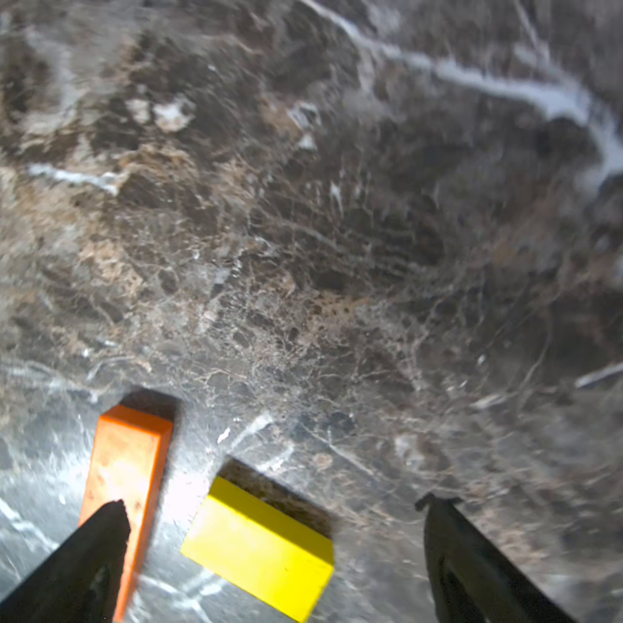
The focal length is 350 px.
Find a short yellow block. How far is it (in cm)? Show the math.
Position in the image: (258, 550)
Edge pixels: (196, 513), (325, 587)
Size in pixels = √((325 − 196)² + (587 − 513)²) = 149 px
Actual size ≈ 6.2 cm
Distance from the camera = focal length × actual size ÷ size in pixels = 350 × 6.2 ÷ 149 = 14.6 cm
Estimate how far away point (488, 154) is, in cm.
13.4
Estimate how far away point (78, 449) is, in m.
0.168
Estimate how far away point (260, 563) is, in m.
0.149
